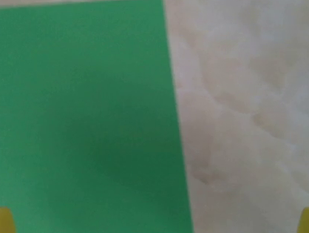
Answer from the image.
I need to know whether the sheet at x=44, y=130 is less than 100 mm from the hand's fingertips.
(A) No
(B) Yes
B
